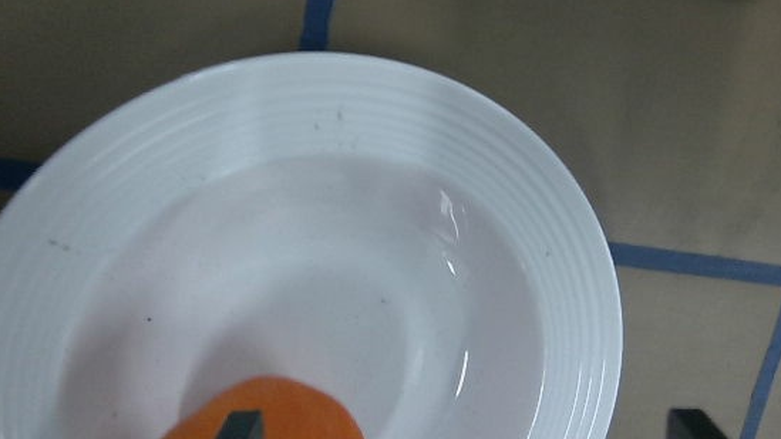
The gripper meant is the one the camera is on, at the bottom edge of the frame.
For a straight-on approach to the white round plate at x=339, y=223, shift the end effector 3.7 cm to the left and 3.9 cm up.
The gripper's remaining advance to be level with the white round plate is 7.1 cm.
